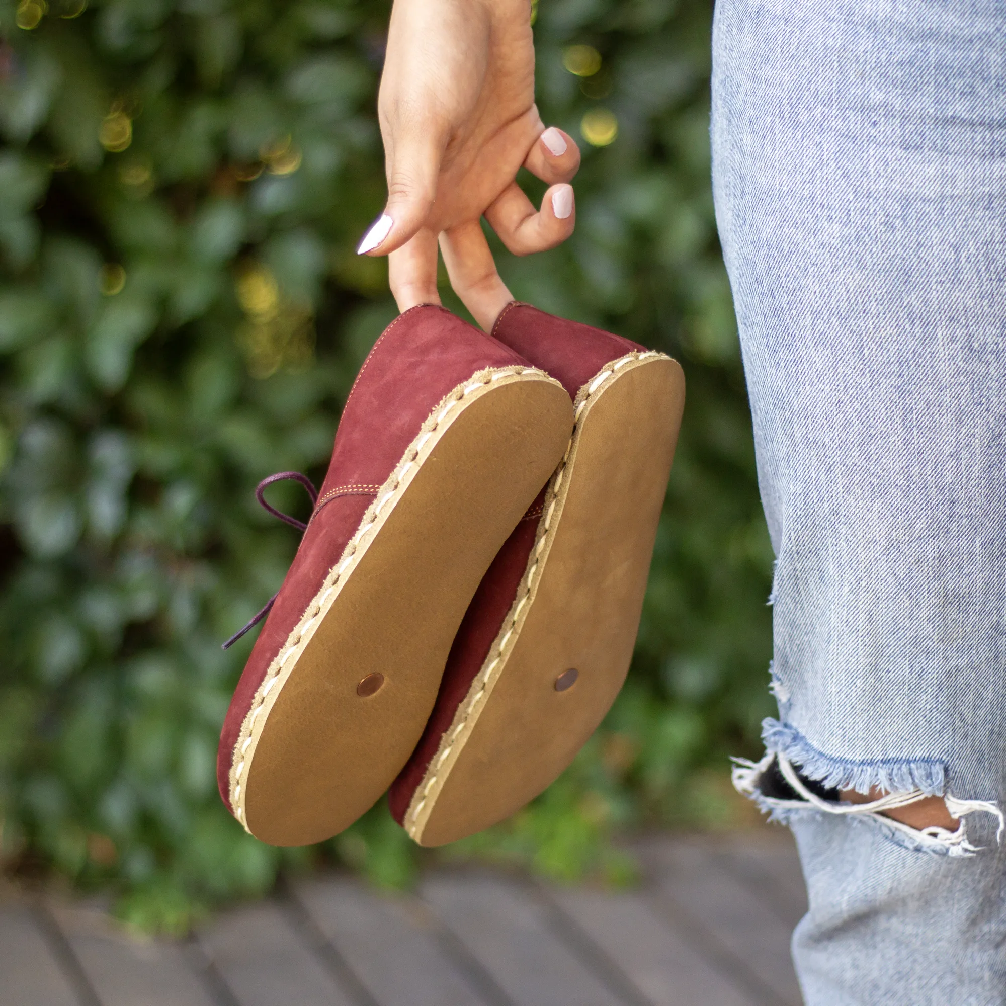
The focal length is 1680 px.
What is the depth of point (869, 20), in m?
0.675
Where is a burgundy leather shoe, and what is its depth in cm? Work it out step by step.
Pixel: (550, 589)
Opposite edges: (453, 839), (635, 344)
Size in the image = sqrt((635 - 453)**2 + (839 - 344)**2) = 527 px
Actual size ~ 24.0 cm
Distance = focal length * actual size / size in the image = 1680 * 24.0 / 527 = 76.5 cm
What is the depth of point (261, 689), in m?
0.721
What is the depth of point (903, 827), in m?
0.705
